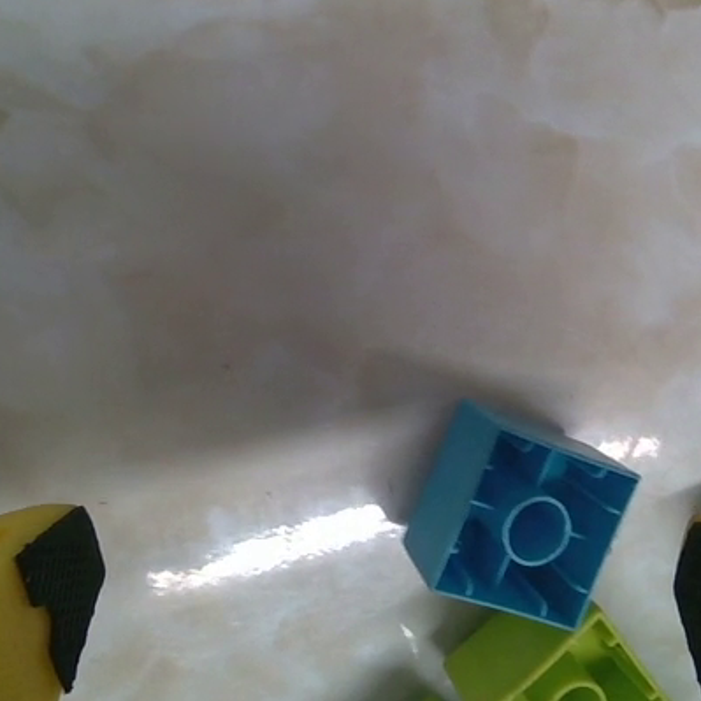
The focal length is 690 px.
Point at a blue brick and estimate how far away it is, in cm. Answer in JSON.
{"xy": [519, 520], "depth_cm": 13.0}
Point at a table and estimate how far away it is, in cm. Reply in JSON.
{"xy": [271, 129], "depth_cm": 12.7}
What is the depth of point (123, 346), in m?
0.125
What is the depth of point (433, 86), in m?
0.134
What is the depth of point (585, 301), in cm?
14.7
